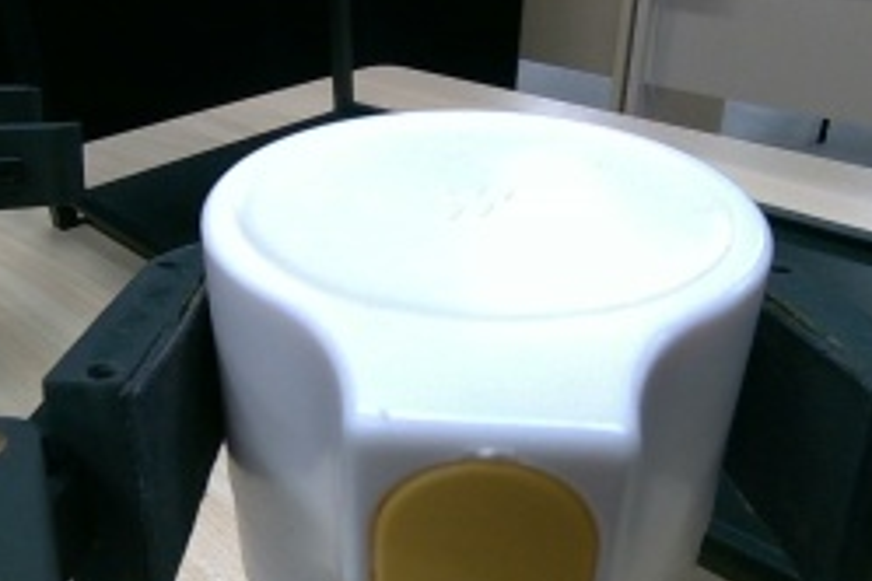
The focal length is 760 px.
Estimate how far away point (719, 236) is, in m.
0.080
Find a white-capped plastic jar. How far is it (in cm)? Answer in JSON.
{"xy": [485, 348], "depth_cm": 6.4}
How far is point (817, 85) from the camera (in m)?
1.370
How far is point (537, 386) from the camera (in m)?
0.060
